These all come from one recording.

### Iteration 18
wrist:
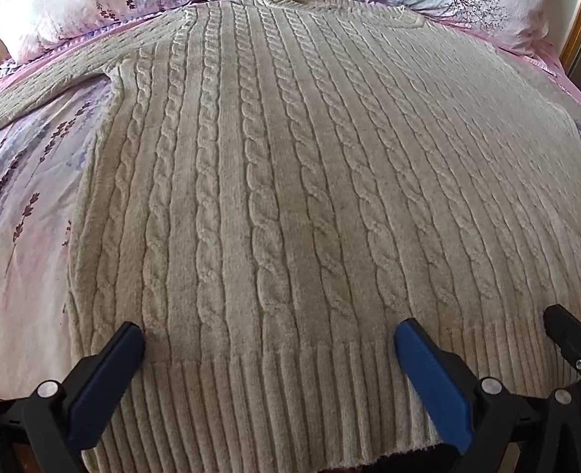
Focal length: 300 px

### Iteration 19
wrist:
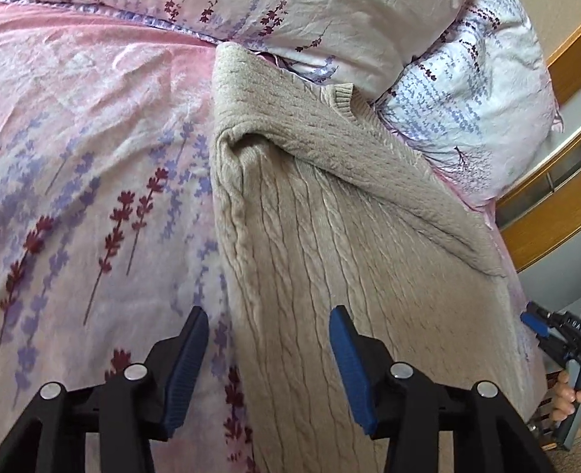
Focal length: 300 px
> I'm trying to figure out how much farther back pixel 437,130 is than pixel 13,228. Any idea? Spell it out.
thirty-two centimetres
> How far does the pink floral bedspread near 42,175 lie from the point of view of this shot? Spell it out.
ten centimetres
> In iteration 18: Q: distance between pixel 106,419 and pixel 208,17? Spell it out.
thirty-five centimetres
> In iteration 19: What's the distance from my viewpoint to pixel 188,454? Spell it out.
nine centimetres
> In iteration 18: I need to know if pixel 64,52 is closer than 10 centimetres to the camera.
no
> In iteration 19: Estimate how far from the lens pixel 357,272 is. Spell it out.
eighteen centimetres
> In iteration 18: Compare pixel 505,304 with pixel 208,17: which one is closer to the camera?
pixel 505,304
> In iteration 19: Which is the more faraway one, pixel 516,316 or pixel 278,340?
pixel 516,316
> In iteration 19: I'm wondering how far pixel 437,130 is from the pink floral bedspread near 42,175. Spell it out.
forty-eight centimetres
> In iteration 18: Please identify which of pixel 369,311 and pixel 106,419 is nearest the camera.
pixel 106,419
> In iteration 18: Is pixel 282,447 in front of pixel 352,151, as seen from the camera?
yes
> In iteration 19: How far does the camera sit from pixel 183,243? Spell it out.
fourteen centimetres
